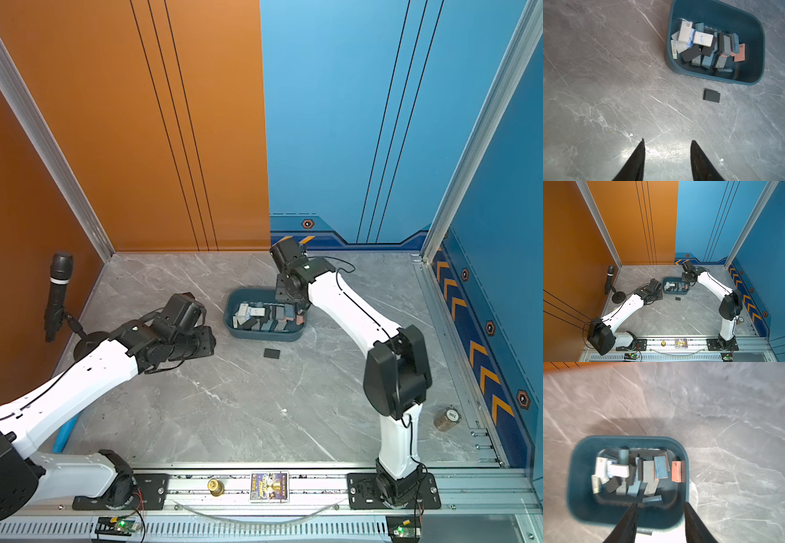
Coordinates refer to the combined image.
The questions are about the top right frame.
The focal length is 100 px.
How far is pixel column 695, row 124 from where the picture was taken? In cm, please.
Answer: ~26.0 centimetres
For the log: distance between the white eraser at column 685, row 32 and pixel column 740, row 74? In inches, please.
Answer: ~7.7 inches
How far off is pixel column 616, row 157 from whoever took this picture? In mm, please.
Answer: ~222 millimetres
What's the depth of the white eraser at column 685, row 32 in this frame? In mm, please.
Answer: ~229 millimetres
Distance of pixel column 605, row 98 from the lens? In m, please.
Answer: ~0.222 metres
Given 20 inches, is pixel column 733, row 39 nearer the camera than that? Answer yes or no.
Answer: Yes
